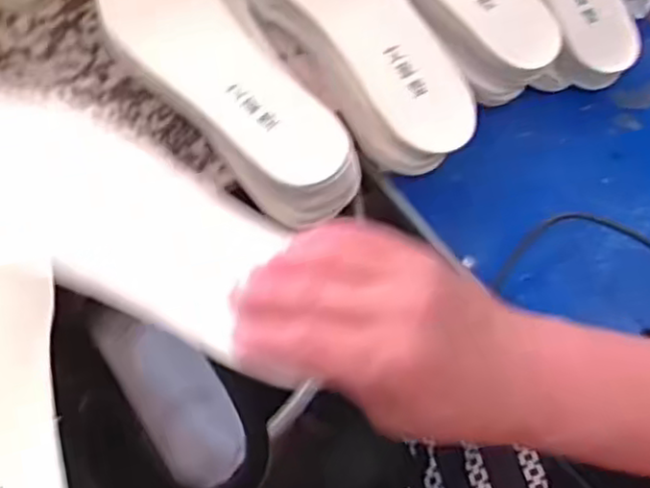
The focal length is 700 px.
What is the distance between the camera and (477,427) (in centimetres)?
31.2

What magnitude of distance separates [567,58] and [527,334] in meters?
0.337

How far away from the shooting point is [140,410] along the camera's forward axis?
1.455 ft

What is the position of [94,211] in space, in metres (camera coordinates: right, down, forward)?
(-0.127, -0.018, 0.370)

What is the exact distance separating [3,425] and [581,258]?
1.387 feet

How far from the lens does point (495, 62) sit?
1.735ft

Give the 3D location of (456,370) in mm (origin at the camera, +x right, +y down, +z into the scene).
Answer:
(50, 48, 305)

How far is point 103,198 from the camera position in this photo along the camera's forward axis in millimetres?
371

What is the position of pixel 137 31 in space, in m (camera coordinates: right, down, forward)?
(-0.138, -0.156, 0.484)

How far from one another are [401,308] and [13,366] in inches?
8.03

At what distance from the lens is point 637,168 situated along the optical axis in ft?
1.985

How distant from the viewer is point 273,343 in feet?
0.985

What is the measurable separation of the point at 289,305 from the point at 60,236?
5.79 inches

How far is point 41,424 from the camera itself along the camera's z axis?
346mm

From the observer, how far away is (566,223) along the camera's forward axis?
0.569 metres

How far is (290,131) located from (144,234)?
14.3 cm

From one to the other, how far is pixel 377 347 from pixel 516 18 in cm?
36.1

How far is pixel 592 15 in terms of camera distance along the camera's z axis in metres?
0.583
